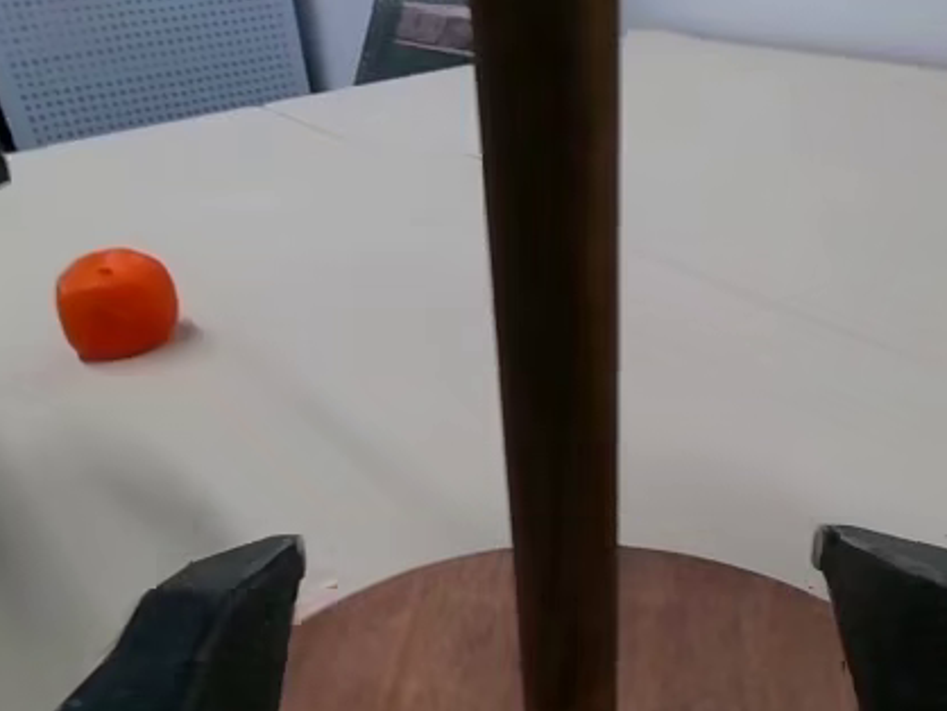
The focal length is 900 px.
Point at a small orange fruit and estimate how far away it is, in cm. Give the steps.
Position in the image: (116, 300)
Endpoints: (60, 314), (176, 291)
Apparent size = √((176 - 60)² + (314 - 291)²) = 118 px
Physical size ≈ 4.1 cm
Distance from the camera = focal length · physical size / apparent size = 900 · 4.1 / 118 = 31.3 cm
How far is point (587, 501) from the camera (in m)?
0.083
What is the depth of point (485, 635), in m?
0.166
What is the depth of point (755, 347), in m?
0.287
